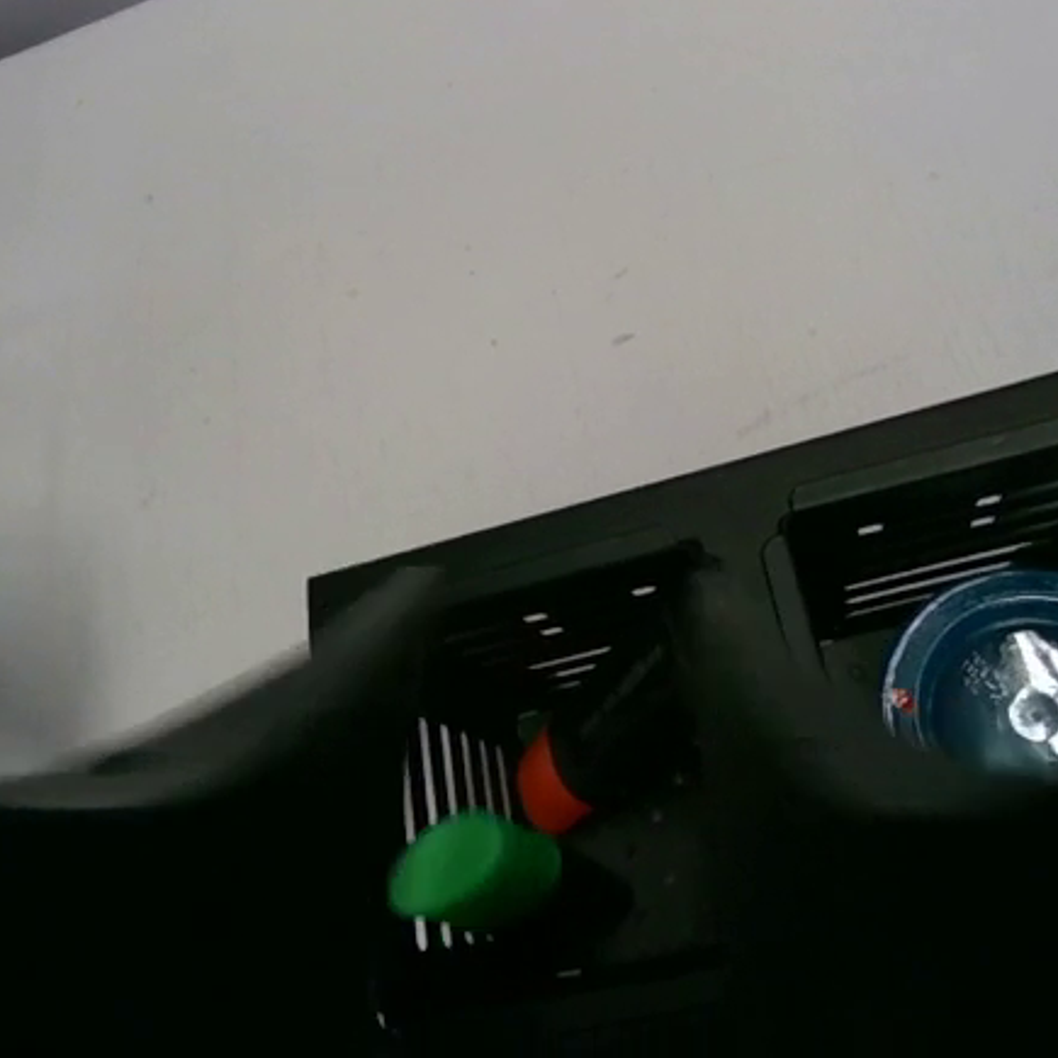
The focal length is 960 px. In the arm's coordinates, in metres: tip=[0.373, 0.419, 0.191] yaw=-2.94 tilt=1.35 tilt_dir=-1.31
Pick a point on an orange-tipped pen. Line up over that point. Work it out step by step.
Orange-tipped pen: pixel (550, 774)
Going straight down, the gripper lands at: (653, 700)
Gap right in the image ≈ -0.036 m
Gap up in the image ≈ -0.008 m
Image right, in the arm's axes = (cos(yaw), sin(yaw)) = (cos(-2.94), sin(-2.94)) = (-0.980, -0.200)
Image up, in the arm's axes = (-sin(yaw), cos(yaw)) = (0.200, -0.980)
Move = gap right × image right + gap up × image up = -0.036 × (-0.980, -0.200) + (-0.008) × (0.200, -0.980) = (0.034, 0.015) m
New position = tip + move = (0.373, 0.419) + (0.034, 0.015) = (0.407, 0.434) m
Distance to move = √(0.034² + 0.015²) = 0.037 m
Lined up before moving (within 0.02 m)? 0.037 ≥ 0.02, so no
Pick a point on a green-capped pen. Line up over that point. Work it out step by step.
Green-capped pen: pixel (468, 869)
Going straight down, the gripper lands at: (653, 700)
Gap right in the image ≈ -0.031 m
Gap up in the image ≈ -0.037 m
Image right, in the arm's axes = (cos(yaw), sin(yaw)) = (cos(-2.94), sin(-2.94)) = (-0.980, -0.200)
Image up, in the arm's axes = (-sin(yaw), cos(yaw)) = (0.200, -0.980)
Move = gap right × image right + gap up × image up = -0.031 × (-0.980, -0.200) + (-0.037) × (0.200, -0.980) = (0.023, 0.042) m
New position = tip + move = (0.373, 0.419) + (0.023, 0.042) = (0.396, 0.461) m
Distance to move = √(0.023² + 0.042²) = 0.048 m
Lined up before moving (within 0.02 m)? 0.048 ≥ 0.02, so no
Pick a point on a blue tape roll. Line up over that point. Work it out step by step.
Blue tape roll: pixel (1032, 670)
Going straight down, the gripper lands at: (653, 700)
Gap right in the image ≈ 0.079 m
Gap up in the image ≈ 0.001 m
Image right, in the arm's axes = (cos(yaw), sin(yaw)) = (cos(-2.94), sin(-2.94)) = (-0.980, -0.200)
Image up, in the arm's axes = (-sin(yaw), cos(yaw)) = (0.200, -0.980)
Move = gap right × image right + gap up × image up = 0.079 × (-0.980, -0.200) + 0.001 × (0.200, -0.980) = (-0.077, -0.017) m
New position = tip + move = (0.373, 0.419) + (-0.077, -0.017) = (0.296, 0.402) m
Distance to move = √((-0.077)² + (-0.017)²) = 0.079 m
Lined up before moving (within 0.02 m)? 0.079 ≥ 0.02, so no
